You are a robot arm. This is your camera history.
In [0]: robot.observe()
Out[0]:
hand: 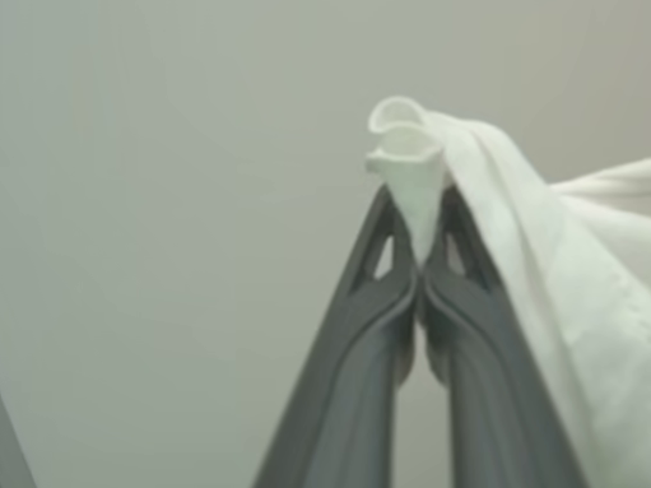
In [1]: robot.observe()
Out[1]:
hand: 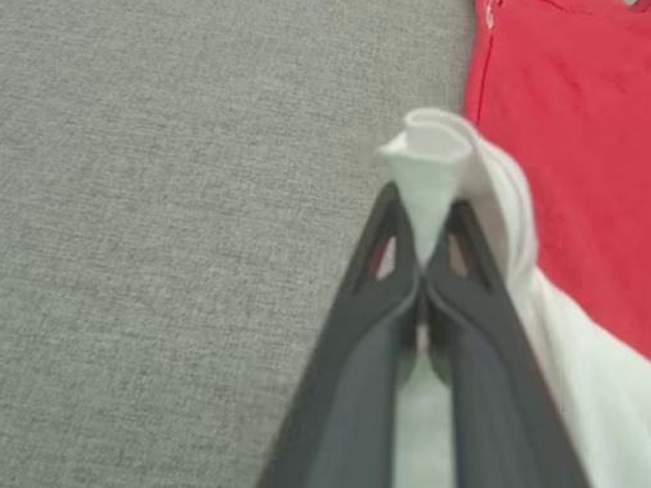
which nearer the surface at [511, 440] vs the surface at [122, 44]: surface at [511, 440]
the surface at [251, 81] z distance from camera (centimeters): 24.1
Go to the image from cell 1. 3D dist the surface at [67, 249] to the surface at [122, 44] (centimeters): 10.0
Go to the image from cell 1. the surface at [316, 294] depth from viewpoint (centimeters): 18.8
